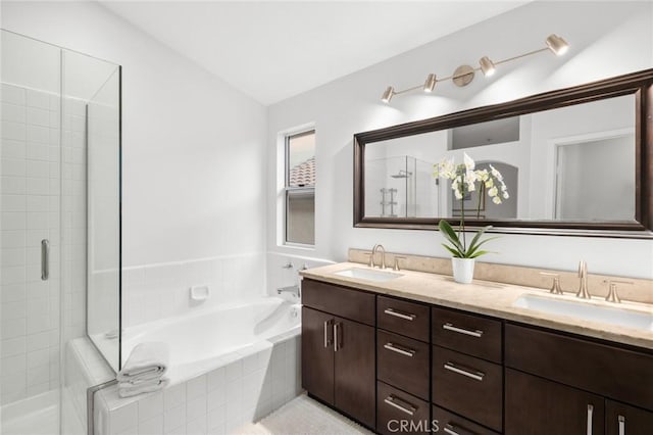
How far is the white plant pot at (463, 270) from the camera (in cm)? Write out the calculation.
Opposite edges: (463, 258), (463, 283)
Actual size: about 14.6 cm
Size in pixels = 283 - 258 = 25 px
Focal length: about 300 px
Distance from the camera = focal length * actual size / size in pixels = 300 * 14.6 / 25 = 175.2 cm
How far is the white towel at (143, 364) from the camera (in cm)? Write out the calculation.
Opposite edges: (117, 374), (168, 366)
Actual size: about 26.1 cm
Size in pixels = sqrt((168 - 117)^2 + (374 - 366)^2) = 52 px
Distance from the camera = focal length * actual size / size in pixels = 300 * 26.1 / 52 = 150.6 cm
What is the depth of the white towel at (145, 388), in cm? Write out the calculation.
Opposite edges: (117, 389), (167, 385)
Actual size: about 24.0 cm
Size in pixels = sqrt((167 - 117)^2 + (389 - 385)^2) = 50 px
Distance from the camera = focal length * actual size / size in pixels = 300 * 24.0 / 50 = 144.0 cm
